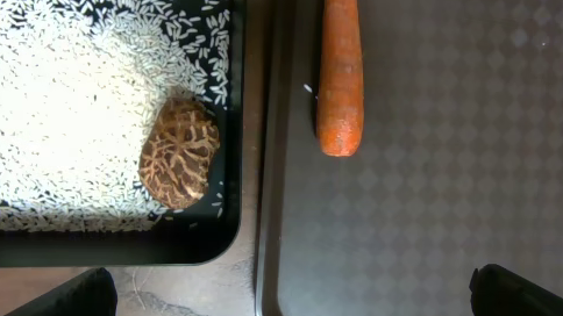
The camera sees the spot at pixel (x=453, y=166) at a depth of 0.259 m.
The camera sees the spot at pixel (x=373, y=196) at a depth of 0.253 m.
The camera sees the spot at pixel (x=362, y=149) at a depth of 0.251 m.
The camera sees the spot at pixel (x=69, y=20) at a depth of 0.227 m.
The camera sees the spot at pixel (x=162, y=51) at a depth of 0.234 m.
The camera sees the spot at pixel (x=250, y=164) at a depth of 0.244 m.
